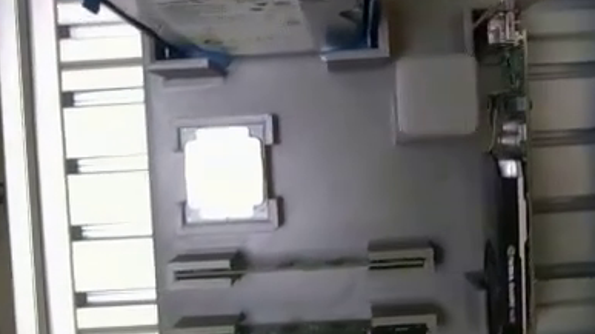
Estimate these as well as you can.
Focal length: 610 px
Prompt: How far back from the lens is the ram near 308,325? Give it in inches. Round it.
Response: approx. 14 in

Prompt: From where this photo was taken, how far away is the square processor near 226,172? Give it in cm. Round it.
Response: approx. 33 cm

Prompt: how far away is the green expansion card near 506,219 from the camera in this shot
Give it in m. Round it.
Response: approx. 0.28 m

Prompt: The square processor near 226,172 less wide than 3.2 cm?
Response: no

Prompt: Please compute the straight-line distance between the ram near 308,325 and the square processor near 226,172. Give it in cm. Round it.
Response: approx. 10 cm

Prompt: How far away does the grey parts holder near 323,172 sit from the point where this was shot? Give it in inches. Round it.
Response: approx. 14 in

